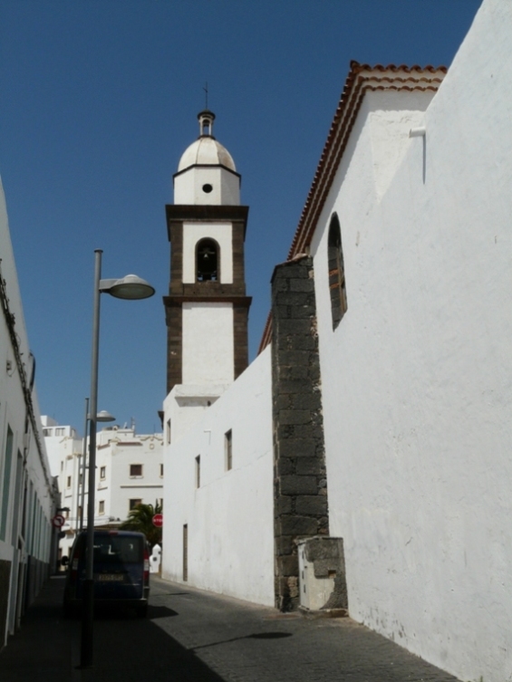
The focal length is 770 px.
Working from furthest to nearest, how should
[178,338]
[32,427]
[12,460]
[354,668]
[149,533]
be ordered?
[149,533] > [178,338] > [32,427] > [12,460] > [354,668]

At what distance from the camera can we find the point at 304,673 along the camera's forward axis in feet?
22.3

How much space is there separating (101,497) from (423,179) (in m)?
45.3

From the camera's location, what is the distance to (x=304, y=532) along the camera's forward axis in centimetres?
1164

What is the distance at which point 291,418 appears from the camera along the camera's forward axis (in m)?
12.0

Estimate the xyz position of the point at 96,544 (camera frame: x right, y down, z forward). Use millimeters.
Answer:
(-2735, 3497, 13172)

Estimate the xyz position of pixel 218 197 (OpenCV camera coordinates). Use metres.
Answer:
(-1.51, -5.81, 31.16)

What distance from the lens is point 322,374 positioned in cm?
1197

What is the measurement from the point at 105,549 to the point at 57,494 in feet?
94.0

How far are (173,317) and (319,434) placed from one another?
17292 millimetres

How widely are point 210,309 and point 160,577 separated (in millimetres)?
10419

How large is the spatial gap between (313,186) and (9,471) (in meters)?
6.06

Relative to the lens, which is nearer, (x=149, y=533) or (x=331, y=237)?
(x=331, y=237)

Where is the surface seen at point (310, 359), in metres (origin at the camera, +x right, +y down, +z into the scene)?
(0.87, 0.29, 12.27)

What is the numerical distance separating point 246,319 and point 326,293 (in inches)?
689

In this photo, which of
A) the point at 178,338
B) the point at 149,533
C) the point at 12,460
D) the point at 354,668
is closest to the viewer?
the point at 354,668

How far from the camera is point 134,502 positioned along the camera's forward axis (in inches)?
1887

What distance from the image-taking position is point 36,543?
66.7ft

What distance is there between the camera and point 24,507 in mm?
12578

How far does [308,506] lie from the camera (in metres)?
11.7

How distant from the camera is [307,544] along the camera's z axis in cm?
1091

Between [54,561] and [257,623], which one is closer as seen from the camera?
[257,623]
